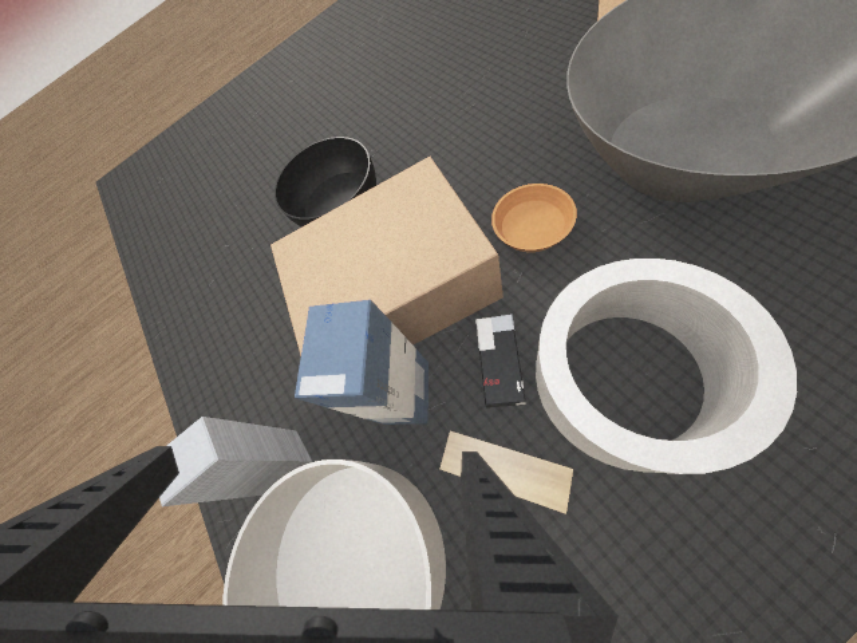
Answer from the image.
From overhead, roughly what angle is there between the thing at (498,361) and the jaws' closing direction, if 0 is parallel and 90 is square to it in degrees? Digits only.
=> 86
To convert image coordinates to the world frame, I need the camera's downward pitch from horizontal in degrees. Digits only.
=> 63
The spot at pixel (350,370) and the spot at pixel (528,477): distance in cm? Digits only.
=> 12.3
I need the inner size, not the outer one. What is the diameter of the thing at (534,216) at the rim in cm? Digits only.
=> 5.3
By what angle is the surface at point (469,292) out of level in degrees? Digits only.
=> 90
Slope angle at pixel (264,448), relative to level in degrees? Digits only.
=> 90
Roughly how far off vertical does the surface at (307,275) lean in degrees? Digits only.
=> 90
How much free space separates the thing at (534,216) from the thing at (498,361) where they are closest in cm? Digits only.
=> 4.7
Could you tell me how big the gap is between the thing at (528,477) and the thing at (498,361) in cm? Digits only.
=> 2.0
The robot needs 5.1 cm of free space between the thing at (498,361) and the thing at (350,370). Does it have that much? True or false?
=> false
